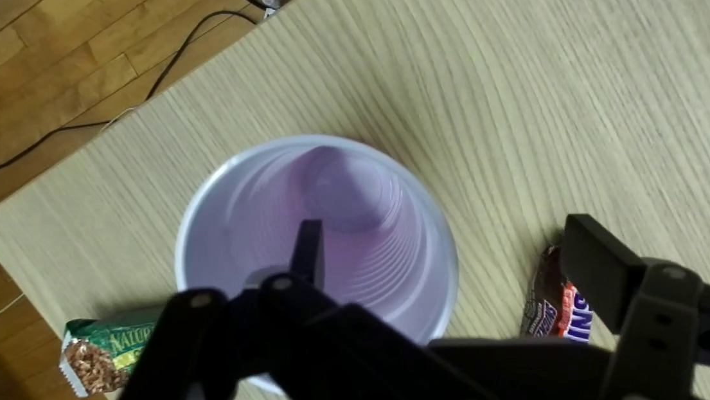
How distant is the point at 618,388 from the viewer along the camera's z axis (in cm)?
7.6

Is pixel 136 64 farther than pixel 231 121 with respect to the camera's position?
Yes

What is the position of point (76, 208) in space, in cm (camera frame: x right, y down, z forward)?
(-16.8, 0.5, 28.4)

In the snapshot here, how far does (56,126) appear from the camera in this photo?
101.1 cm

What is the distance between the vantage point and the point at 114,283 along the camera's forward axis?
294 millimetres

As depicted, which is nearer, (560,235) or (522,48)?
(522,48)

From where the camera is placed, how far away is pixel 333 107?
0.842ft

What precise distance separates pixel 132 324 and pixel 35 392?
1186 millimetres

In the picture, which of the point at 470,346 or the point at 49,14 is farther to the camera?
the point at 49,14

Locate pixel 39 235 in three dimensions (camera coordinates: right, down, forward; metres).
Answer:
(-0.194, 0.021, 0.290)

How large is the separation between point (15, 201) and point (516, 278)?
11.91 inches

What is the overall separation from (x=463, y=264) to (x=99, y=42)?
97.1 cm

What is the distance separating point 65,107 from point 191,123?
0.914 metres

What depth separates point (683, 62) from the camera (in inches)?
9.38

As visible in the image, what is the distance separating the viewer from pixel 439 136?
25.7cm

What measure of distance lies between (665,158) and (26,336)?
135.6 centimetres

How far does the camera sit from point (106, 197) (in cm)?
28.0

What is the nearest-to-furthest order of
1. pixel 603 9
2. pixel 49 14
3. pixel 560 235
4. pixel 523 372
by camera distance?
pixel 523 372 < pixel 603 9 < pixel 560 235 < pixel 49 14

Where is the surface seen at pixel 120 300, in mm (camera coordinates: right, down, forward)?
(-147, 63, 297)

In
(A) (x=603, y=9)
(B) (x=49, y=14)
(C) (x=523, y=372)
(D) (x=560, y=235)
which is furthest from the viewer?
(B) (x=49, y=14)

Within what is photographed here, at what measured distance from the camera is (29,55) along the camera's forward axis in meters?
0.979

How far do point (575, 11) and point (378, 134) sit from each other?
11.7 centimetres

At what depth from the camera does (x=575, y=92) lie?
0.246 meters
